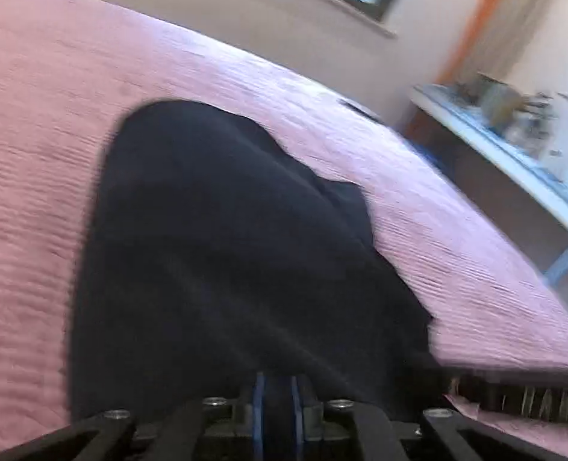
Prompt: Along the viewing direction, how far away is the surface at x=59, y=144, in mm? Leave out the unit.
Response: 423

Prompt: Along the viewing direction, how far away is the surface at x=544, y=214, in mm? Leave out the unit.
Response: 2046

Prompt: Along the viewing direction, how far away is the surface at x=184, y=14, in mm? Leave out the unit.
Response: 1988

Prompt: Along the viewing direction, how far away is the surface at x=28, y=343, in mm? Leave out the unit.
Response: 220

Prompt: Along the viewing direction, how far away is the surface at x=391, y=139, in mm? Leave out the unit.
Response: 1381

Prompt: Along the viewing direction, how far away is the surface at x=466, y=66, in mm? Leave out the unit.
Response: 2423

